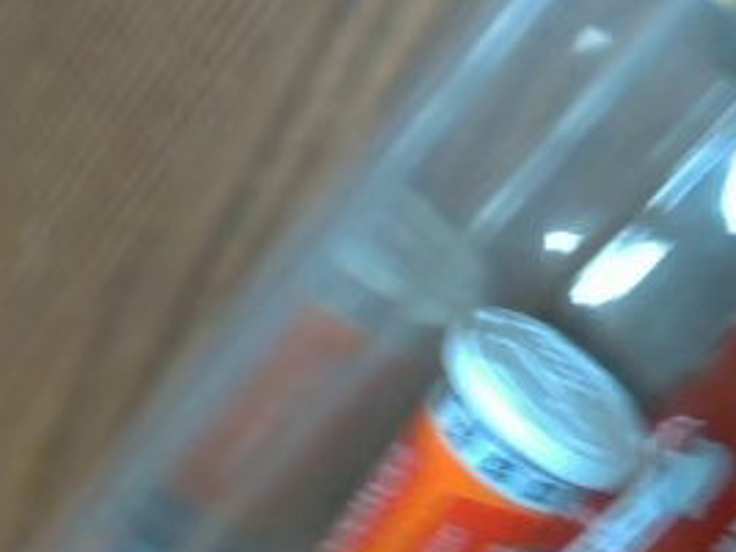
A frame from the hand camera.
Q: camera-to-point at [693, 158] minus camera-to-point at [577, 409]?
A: About 2.6 cm
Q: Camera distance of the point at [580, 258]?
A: About 18.0 cm
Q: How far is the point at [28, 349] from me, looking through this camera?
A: About 24.0 cm
